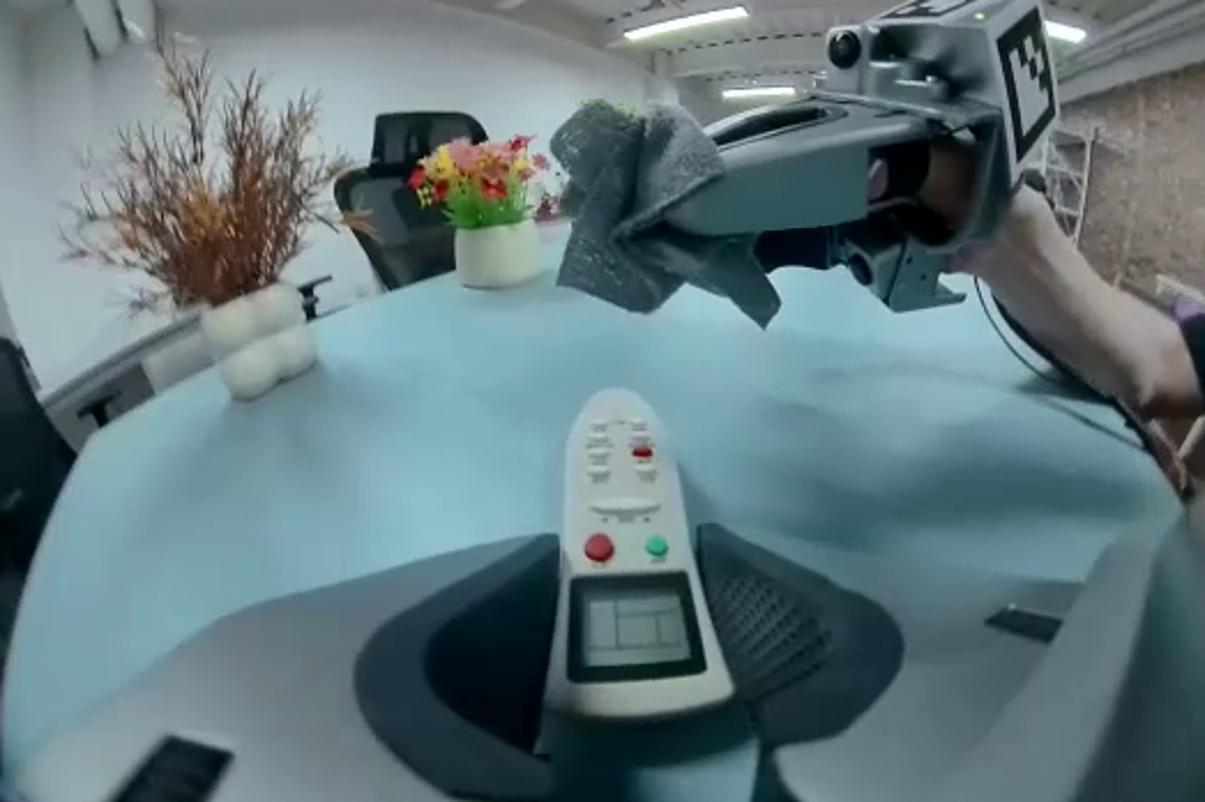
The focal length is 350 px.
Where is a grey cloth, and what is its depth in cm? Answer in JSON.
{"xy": [630, 162], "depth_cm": 10.2}
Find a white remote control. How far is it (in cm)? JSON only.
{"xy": [637, 651], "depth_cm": 8.0}
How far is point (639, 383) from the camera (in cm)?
21.8
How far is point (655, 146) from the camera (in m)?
0.099
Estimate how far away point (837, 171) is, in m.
0.093
